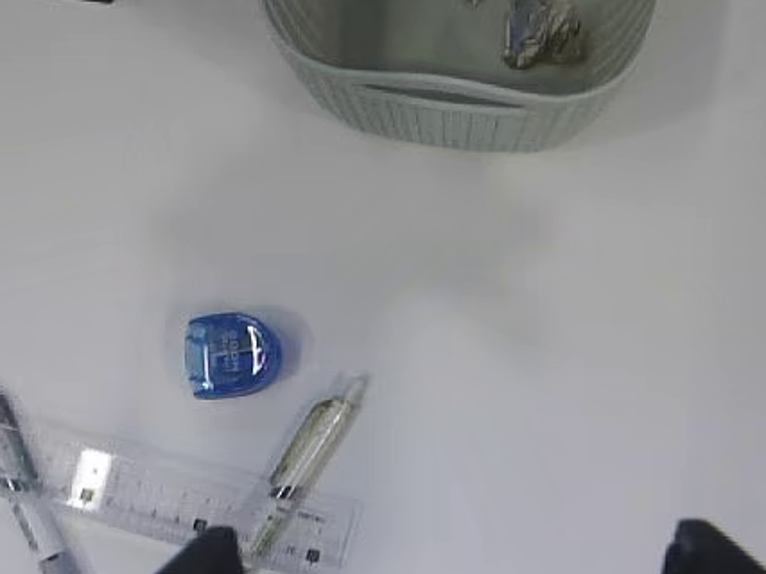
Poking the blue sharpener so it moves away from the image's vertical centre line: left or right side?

Right

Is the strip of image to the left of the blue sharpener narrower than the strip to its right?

Yes

